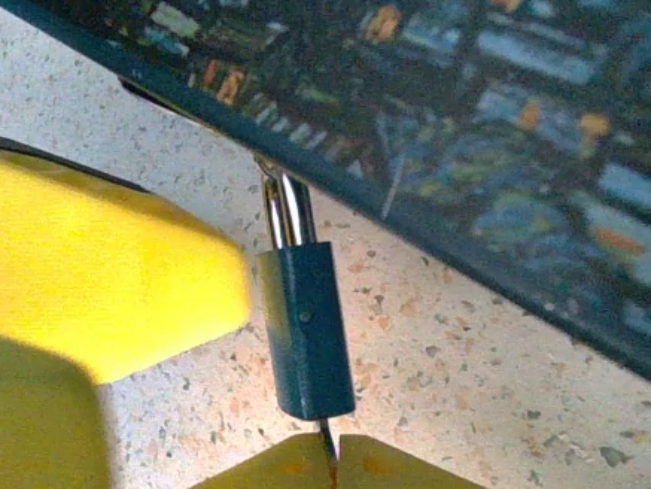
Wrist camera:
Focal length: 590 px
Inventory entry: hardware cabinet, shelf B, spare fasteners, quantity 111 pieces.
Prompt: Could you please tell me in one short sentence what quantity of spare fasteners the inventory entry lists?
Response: The entry lists 111 pieces.

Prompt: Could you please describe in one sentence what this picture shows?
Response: A dark blue padlock with a shiny metal shackle lies on a pale speckled surface beside a dark, colourfully patterned object, with yellow gripper parts at the edges.

Prompt: Tell me if the point at (131, 488) is nearer to the camera than 95 mm. Yes or no?
Response: no

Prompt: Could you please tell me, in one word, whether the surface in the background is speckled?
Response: Yes

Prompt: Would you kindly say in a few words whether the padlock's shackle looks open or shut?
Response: It looks shut

